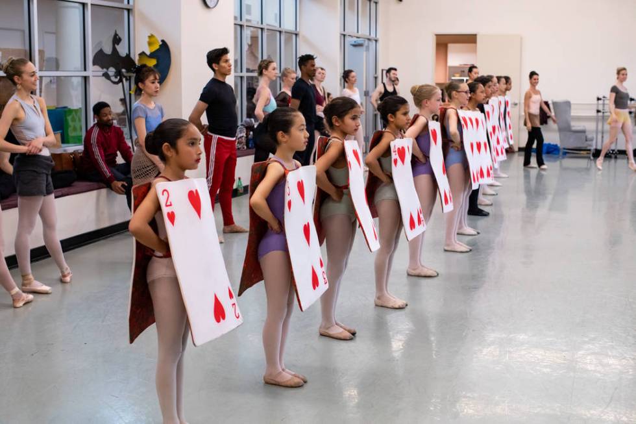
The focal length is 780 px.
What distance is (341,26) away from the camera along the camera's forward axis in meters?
14.1

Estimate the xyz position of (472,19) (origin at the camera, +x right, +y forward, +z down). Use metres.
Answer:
(3.26, 16.53, -4.06)

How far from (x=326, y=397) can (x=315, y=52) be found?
10.5m

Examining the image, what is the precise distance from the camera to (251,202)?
3207 mm

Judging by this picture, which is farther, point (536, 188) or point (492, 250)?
point (536, 188)

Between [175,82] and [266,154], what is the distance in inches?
47.0

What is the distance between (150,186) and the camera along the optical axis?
106 inches

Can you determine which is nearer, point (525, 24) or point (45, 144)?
point (45, 144)

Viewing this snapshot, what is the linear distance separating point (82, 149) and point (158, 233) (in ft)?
15.7

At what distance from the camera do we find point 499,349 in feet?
13.1

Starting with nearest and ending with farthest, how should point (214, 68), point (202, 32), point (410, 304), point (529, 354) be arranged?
point (529, 354)
point (410, 304)
point (214, 68)
point (202, 32)

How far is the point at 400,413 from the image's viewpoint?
126 inches

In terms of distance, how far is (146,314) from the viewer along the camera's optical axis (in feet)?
9.50

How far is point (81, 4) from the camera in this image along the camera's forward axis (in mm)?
7277

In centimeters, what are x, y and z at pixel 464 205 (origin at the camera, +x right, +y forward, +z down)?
(128, 689, -6)

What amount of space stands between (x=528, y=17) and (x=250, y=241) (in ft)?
46.9

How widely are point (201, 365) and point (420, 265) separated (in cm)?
229

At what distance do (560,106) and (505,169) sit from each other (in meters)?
2.68

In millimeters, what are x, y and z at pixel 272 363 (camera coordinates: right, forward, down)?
(-203, 3477, 673)

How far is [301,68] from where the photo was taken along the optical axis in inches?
301

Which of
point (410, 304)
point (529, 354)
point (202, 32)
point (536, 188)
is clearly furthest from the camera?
point (536, 188)

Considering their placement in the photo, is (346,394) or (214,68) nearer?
(346,394)

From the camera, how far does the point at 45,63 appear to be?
22.4 feet
